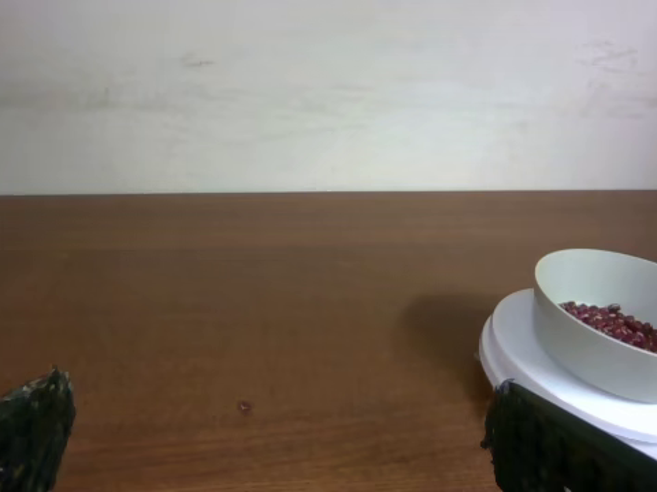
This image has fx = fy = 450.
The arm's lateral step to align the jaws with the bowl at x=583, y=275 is 0.227 meters to the right.
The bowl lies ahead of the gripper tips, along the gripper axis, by 0.224 meters.
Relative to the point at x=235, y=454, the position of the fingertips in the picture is higher.
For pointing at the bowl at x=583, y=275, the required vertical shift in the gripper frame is down.
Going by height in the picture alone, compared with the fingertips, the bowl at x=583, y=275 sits higher.
